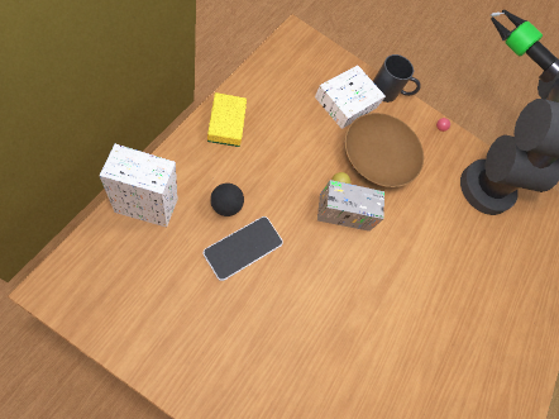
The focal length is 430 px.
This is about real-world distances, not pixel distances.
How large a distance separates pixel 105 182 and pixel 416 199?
2.171 feet

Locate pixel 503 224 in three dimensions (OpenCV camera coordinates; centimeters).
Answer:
(53.8, 3.6, 100.9)

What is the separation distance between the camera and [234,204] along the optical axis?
0.838 metres

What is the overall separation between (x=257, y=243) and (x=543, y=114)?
60.6cm

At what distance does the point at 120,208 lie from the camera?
817mm

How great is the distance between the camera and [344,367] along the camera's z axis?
82.1 centimetres

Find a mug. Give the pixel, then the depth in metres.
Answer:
[392,84], 1.015 metres

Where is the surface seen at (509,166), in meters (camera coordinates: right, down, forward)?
(0.477, -0.089, 0.868)

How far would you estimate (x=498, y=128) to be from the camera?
207.9cm

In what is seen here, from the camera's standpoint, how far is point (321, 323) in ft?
2.767

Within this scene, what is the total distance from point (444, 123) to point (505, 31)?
311 millimetres

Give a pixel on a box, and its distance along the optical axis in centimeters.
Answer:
(141, 185), 70.4 centimeters

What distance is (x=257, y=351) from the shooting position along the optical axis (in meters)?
0.803

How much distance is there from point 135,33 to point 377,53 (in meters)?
1.323

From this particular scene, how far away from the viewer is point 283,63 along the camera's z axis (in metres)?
1.062

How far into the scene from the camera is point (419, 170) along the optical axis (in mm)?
967
